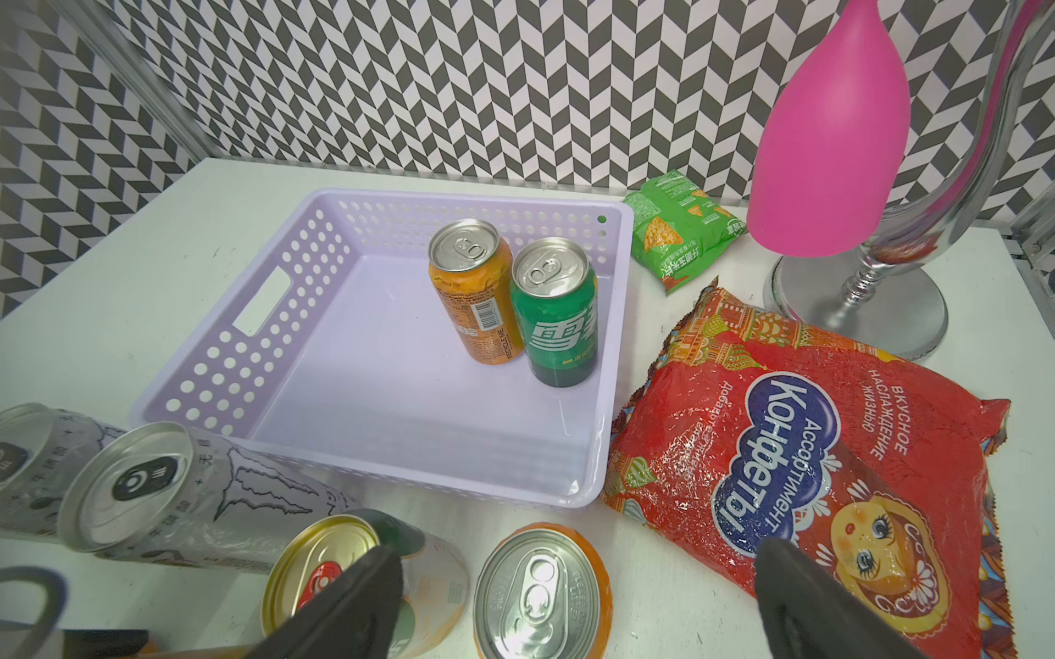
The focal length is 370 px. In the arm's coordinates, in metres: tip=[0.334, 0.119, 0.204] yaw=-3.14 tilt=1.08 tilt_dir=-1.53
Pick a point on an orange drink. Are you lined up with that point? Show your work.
Orange drink: pixel (476, 297)
Spot straight below the gripper: (572, 585)
Gap right in the picture ~ -0.071 m
Gap up in the picture ~ 0.175 m
Picture right, in the arm's axes = (cos(yaw), sin(yaw)) = (cos(-3.14), sin(-3.14)) = (-1.000, -0.002)
Picture up, in the arm's axes = (-sin(yaw), cos(yaw)) = (0.002, -1.000)
Move = gap right * picture right + gap up * picture up = -0.071 * (-1.000, -0.002) + 0.175 * (0.002, -1.000) = (0.071, -0.175) m
New position = tip + move = (0.334, 0.119) + (0.071, -0.175) = (0.405, -0.056) m
Distance to move = sqrt(0.071**2 + (-0.175)**2) = 0.189 m
Lined up (within 0.02 m)? 0.189 >= 0.02, so no
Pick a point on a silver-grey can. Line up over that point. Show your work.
Silver-grey can: pixel (188, 484)
Spot straight below the gripper: (572, 585)
Gap right in the picture ~ -0.173 m
Gap up in the picture ~ 0.033 m
Picture right, in the arm's axes = (cos(yaw), sin(yaw)) = (cos(-3.14), sin(-3.14)) = (-1.000, -0.002)
Picture up, in the arm's axes = (-sin(yaw), cos(yaw)) = (0.002, -1.000)
Move = gap right * picture right + gap up * picture up = -0.173 * (-1.000, -0.002) + 0.033 * (0.002, -1.000) = (0.173, -0.033) m
New position = tip + move = (0.334, 0.119) + (0.173, -0.033) = (0.507, 0.086) m
Distance to move = sqrt(0.173**2 + (-0.033)**2) = 0.176 m
Lined up before moving (within 0.02 m)? 0.176 >= 0.02, so no
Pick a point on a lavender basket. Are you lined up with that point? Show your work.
Lavender basket: pixel (188, 394)
Spot straight below the gripper: (572, 585)
Gap right in the picture ~ -0.313 m
Gap up in the picture ~ 0.125 m
Picture right, in the arm's axes = (cos(yaw), sin(yaw)) = (cos(-3.14), sin(-3.14)) = (-1.000, -0.002)
Picture up, in the arm's axes = (-sin(yaw), cos(yaw)) = (0.002, -1.000)
Move = gap right * picture right + gap up * picture up = -0.313 * (-1.000, -0.002) + 0.125 * (0.002, -1.000) = (0.313, -0.124) m
New position = tip + move = (0.334, 0.119) + (0.313, -0.124) = (0.647, -0.005) m
Distance to move = sqrt(0.313**2 + (-0.124)**2) = 0.337 m
Lined up (within 0.02 m)? 0.337 >= 0.02, so no
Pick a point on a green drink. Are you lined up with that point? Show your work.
Green drink: pixel (556, 319)
Spot straight below the gripper: (572, 585)
Gap right in the picture ~ -0.009 m
Gap up in the picture ~ 0.150 m
Picture right, in the arm's axes = (cos(yaw), sin(yaw)) = (cos(-3.14), sin(-3.14)) = (-1.000, -0.002)
Picture up, in the arm's axes = (-sin(yaw), cos(yaw)) = (0.002, -1.000)
Move = gap right * picture right + gap up * picture up = -0.009 * (-1.000, -0.002) + 0.150 * (0.002, -1.000) = (0.009, -0.150) m
New position = tip + move = (0.334, 0.119) + (0.009, -0.150) = (0.343, -0.031) m
Distance to move = sqrt(0.009**2 + (-0.150)**2) = 0.150 m
Lined up (within 0.02 m)? 0.150 >= 0.02, so no
